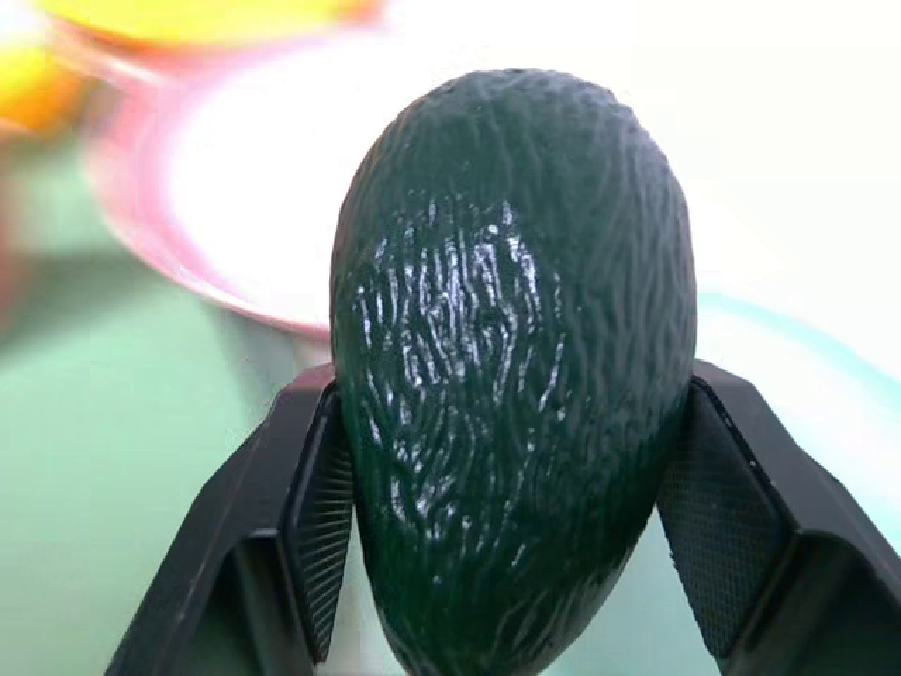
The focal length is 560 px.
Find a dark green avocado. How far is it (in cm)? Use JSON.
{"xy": [514, 299], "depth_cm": 6.5}
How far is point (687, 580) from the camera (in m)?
0.077
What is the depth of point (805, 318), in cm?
19.0
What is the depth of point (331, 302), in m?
0.076
